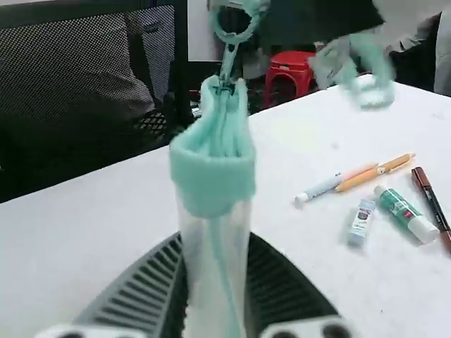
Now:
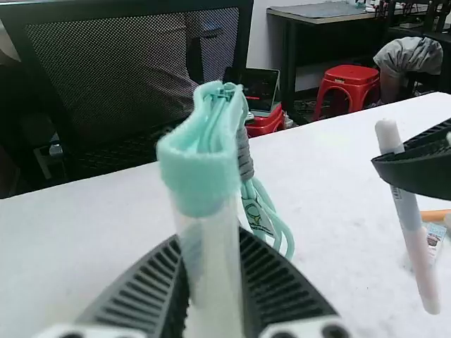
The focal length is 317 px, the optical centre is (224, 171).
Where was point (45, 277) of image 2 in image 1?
out of view
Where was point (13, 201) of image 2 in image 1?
out of view
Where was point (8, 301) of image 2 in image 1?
out of view
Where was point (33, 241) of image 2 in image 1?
out of view
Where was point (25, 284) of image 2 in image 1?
out of view
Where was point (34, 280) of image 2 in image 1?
out of view
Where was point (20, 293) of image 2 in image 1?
out of view
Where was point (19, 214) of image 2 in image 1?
out of view
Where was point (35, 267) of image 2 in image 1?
out of view
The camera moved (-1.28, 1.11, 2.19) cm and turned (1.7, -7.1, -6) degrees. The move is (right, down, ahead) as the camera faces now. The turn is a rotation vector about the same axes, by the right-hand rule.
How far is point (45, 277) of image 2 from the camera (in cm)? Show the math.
Same point in image 1: out of view, so can't triangulate
Depth ≈ 33.4 cm
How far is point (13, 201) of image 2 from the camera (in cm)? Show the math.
Same point in image 1: out of view, so can't triangulate
Depth ≈ 46.1 cm
